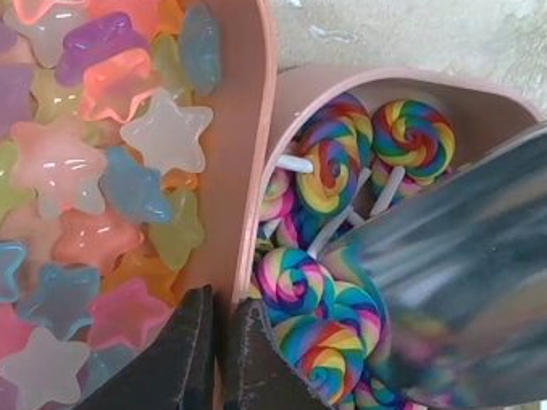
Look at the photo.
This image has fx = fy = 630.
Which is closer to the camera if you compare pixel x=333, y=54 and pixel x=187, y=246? pixel x=187, y=246
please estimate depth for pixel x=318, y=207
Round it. 16 cm
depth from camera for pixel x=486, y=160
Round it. 14 cm
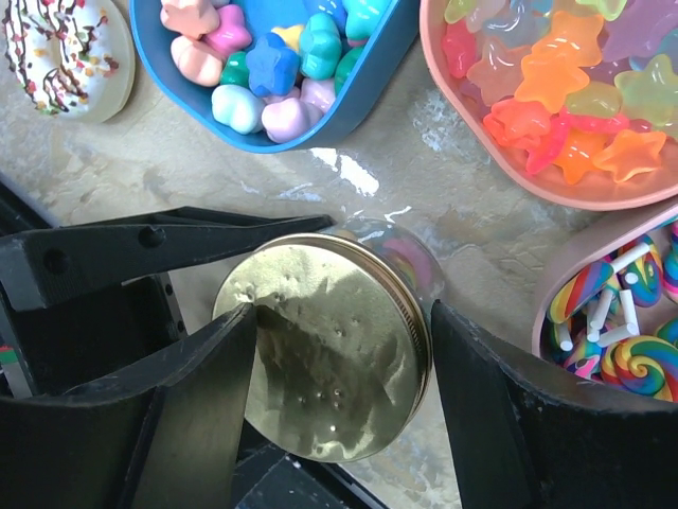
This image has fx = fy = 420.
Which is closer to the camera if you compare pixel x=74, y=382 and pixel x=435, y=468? pixel x=74, y=382
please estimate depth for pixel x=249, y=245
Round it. 17 cm
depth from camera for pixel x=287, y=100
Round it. 16 cm
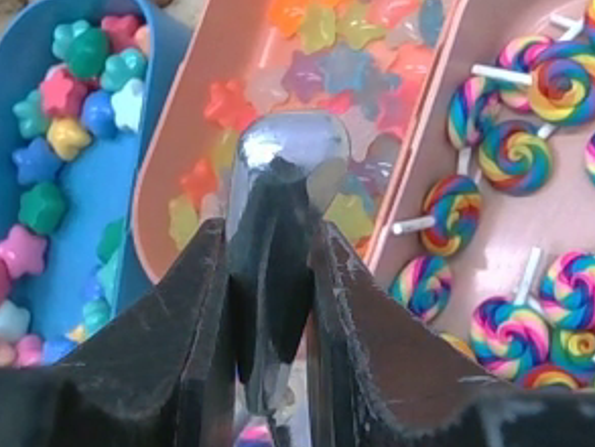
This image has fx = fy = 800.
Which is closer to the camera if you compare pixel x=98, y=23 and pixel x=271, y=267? pixel x=271, y=267
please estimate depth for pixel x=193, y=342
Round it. 9 cm
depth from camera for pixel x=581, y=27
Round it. 25 cm
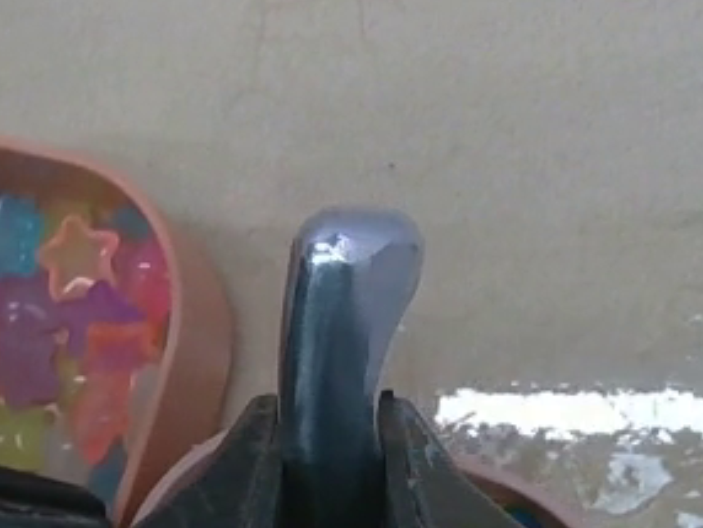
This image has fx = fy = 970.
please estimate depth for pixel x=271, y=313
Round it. 24 cm
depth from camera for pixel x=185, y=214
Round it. 25 cm
